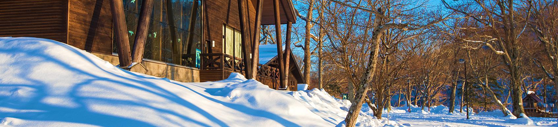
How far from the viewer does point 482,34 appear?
2536cm

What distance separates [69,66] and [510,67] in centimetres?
2336

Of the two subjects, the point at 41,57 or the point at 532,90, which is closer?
the point at 41,57

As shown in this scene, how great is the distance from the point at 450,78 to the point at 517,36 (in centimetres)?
2241

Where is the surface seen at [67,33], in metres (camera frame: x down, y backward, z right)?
(-0.78, -11.01, -5.51)

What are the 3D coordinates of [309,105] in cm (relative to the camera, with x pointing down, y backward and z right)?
(128, -1333, 93)

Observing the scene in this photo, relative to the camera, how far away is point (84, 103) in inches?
242

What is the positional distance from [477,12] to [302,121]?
2191cm

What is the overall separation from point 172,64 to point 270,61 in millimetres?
10623

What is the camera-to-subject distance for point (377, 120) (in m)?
13.3

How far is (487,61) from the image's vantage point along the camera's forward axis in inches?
1359

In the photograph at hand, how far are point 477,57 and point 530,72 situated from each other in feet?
24.1

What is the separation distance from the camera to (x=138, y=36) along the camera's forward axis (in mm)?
10829

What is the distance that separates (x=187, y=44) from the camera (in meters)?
16.8

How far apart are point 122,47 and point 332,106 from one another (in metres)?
8.62

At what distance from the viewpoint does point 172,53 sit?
15711mm

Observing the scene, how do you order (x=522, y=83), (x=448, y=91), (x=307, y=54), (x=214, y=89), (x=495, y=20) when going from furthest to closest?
(x=448, y=91) → (x=522, y=83) → (x=307, y=54) → (x=495, y=20) → (x=214, y=89)

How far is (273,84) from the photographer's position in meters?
22.5

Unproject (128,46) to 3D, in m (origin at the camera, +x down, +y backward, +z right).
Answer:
(-0.42, -10.62, -3.77)

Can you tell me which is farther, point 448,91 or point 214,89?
point 448,91

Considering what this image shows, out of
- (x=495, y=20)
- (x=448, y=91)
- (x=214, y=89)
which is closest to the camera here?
(x=214, y=89)

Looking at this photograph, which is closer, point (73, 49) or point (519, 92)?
point (73, 49)

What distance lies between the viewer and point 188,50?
1688cm
